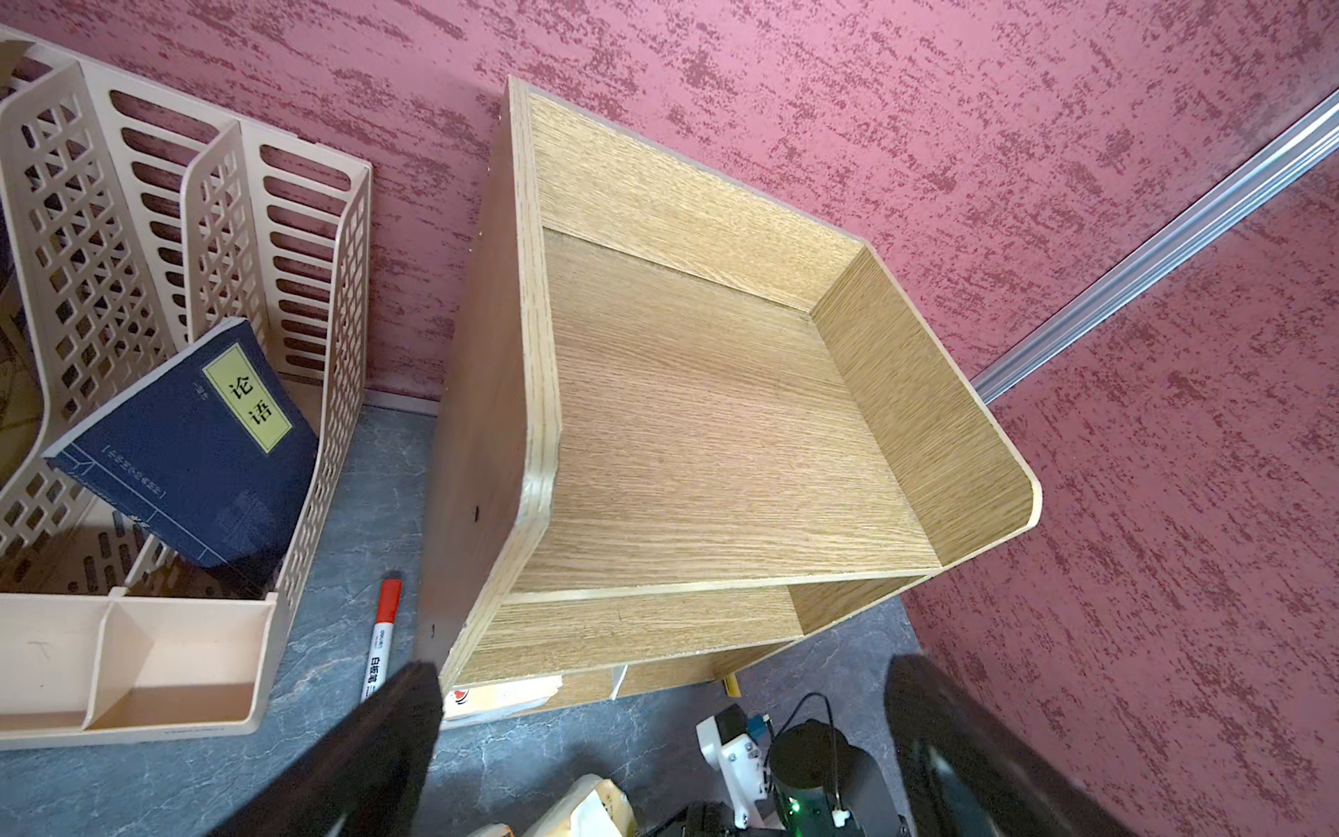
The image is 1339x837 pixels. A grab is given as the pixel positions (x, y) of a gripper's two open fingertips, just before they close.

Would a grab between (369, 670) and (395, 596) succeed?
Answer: No

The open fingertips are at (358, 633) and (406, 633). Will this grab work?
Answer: Yes

